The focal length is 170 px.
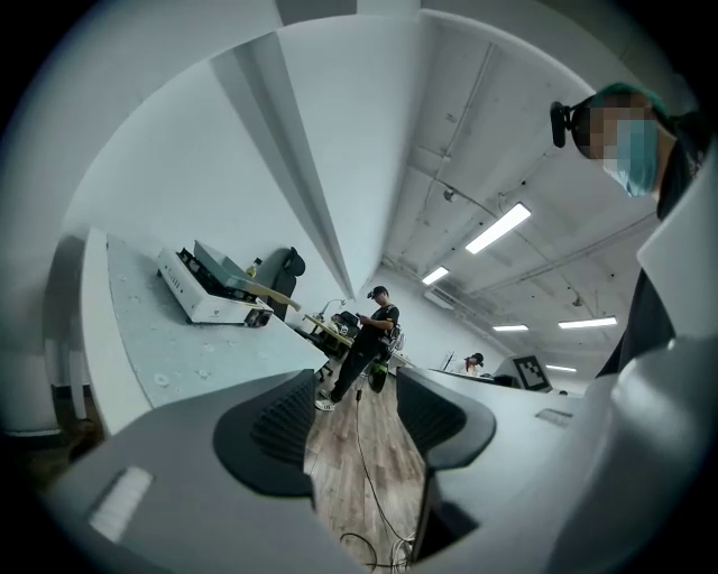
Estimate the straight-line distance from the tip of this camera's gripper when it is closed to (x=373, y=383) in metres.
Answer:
1.82

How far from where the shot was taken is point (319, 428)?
124.2cm

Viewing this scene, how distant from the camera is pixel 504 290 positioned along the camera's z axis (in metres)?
3.28

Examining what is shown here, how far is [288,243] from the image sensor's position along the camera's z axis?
44.50 inches

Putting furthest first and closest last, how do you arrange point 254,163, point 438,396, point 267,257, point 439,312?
point 439,312
point 267,257
point 254,163
point 438,396

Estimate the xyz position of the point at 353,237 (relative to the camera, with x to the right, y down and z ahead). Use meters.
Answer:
(-0.041, -0.551, 1.809)

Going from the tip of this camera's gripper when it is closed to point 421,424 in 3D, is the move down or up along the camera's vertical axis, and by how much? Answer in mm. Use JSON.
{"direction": "down", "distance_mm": 28}

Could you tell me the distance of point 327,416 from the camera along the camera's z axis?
4.860ft

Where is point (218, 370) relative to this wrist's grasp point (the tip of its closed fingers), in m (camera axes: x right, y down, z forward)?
(-0.261, 0.098, 0.127)

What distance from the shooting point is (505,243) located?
7.601 ft

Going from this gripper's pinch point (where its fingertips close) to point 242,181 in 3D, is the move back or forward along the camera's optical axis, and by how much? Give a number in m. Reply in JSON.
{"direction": "forward", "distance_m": 0.459}

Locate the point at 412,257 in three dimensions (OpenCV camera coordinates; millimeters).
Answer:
(1466, -807, 4390)

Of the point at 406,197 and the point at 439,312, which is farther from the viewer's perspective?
the point at 439,312

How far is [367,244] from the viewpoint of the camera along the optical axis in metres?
2.53

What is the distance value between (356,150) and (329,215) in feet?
1.53

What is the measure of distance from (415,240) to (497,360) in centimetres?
493.5

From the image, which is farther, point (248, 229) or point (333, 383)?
point (333, 383)

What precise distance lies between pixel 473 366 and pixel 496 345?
10.530 ft

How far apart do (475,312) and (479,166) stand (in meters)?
4.18

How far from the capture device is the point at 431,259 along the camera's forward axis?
403.0cm

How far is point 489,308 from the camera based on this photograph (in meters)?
4.32

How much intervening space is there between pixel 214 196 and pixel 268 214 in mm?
334

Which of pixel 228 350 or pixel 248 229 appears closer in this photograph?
pixel 228 350

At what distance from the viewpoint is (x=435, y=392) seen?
7.2 centimetres

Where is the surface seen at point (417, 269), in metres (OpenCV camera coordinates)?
(1.769, -0.519, 4.799)

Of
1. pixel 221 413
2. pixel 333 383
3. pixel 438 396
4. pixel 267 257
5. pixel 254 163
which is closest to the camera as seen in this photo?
pixel 221 413

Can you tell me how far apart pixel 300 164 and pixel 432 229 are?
3.00 meters
